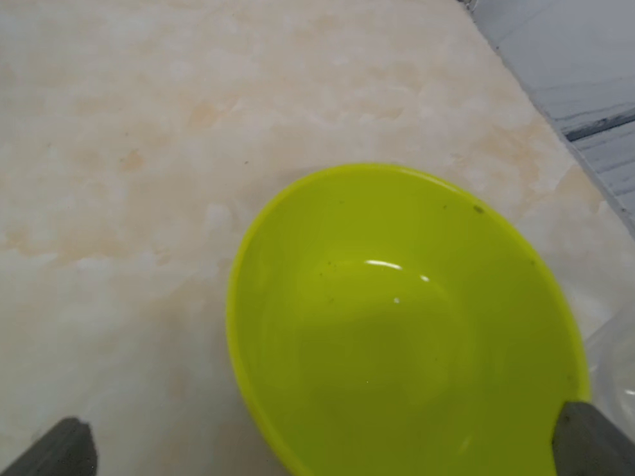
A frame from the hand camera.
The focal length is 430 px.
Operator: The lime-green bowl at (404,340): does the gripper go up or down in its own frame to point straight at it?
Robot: Shift down.
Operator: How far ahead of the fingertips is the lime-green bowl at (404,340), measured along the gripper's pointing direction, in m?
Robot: Roughly 0.067 metres.
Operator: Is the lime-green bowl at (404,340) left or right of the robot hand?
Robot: Hmm, right.
